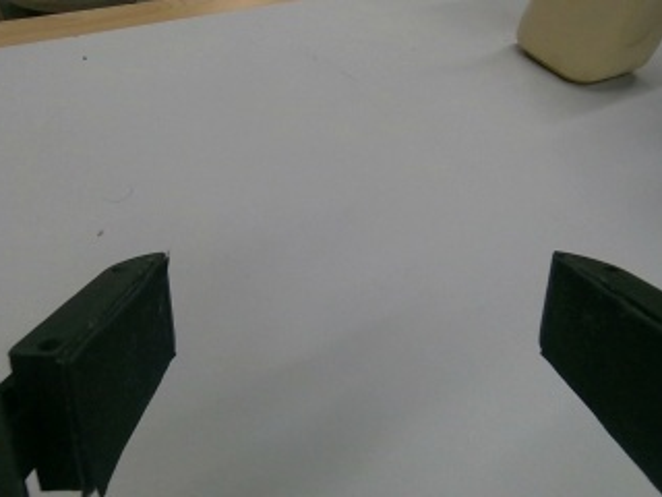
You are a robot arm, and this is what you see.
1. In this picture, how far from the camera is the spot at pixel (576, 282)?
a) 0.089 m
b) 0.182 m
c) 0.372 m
a)
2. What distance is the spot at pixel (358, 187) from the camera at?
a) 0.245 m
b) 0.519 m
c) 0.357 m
a)
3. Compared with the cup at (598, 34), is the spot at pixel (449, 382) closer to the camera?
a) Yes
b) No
a)
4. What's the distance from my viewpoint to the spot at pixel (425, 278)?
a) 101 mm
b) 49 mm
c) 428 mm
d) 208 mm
d)
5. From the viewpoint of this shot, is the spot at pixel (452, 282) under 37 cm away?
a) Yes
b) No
a)
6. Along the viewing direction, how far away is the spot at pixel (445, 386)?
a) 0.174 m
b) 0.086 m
a)
